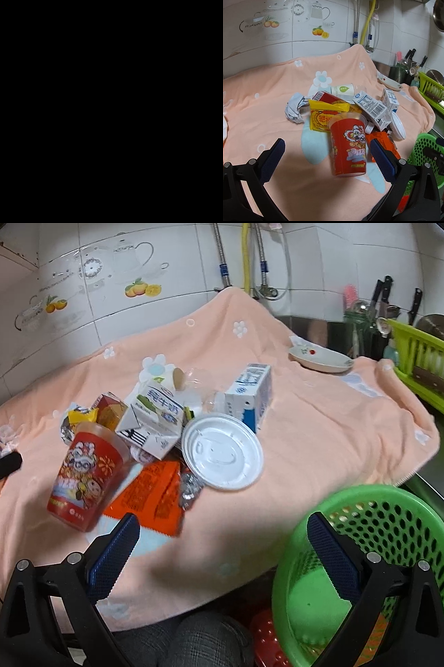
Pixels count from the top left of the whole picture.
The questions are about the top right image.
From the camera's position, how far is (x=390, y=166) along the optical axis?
2.56 inches

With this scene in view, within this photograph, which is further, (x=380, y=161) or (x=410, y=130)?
(x=410, y=130)

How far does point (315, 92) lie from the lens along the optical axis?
17.81 inches

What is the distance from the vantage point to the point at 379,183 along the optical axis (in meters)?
0.168

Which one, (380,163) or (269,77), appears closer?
(380,163)

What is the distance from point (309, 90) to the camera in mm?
460

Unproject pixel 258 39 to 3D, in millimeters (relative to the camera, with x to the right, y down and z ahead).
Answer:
(-286, -280, 257)

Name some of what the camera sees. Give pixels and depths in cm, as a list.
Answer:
- peach towel [262, 105]: 33.4 cm
- red cup [348, 144]: 17.4 cm
- yellow wrapper [325, 114]: 24.0 cm
- crumpled foil ball [295, 109]: 24.5 cm

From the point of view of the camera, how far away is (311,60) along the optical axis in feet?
1.453

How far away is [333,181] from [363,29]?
78.3 cm

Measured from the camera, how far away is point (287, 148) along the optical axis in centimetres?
21.9

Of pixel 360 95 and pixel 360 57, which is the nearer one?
pixel 360 95

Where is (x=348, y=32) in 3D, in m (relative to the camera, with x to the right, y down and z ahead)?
(0.095, -0.464, 0.500)

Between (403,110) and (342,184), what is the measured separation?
1.303ft

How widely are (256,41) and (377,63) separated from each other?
826 mm

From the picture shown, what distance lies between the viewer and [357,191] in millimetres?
156

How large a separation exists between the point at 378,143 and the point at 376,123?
14.5 cm

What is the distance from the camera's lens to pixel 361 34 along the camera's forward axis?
21.49 inches
